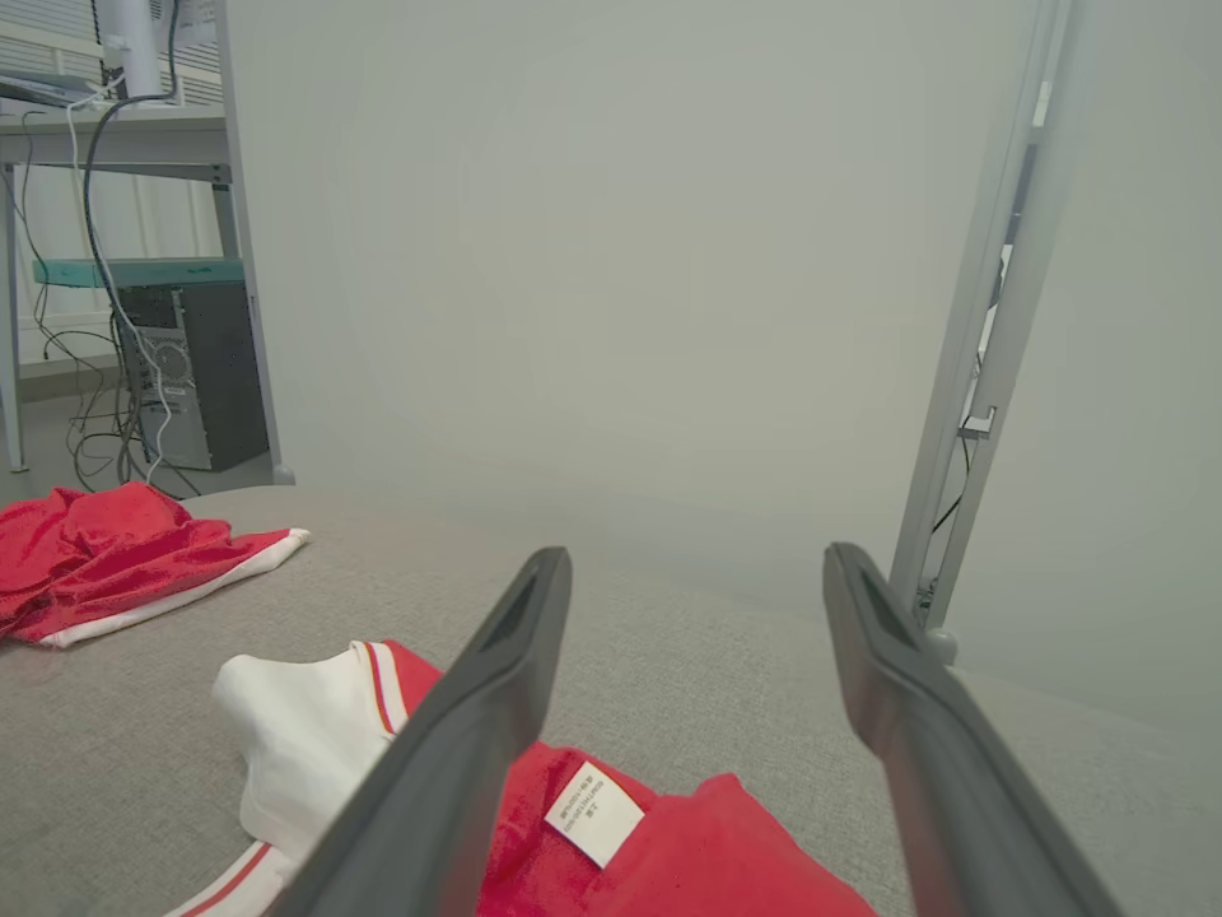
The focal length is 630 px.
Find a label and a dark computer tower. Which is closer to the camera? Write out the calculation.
Label: at (596, 817), depth ~ 22.1 cm
Dark computer tower: at (189, 316), depth ~ 129.3 cm
Depths: 22.1 < 129.3
Closer: label
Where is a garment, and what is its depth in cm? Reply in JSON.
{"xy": [47, 575], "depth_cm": 35.1}
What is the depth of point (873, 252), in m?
0.607
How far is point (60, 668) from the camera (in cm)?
32.3
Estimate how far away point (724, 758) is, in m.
0.304
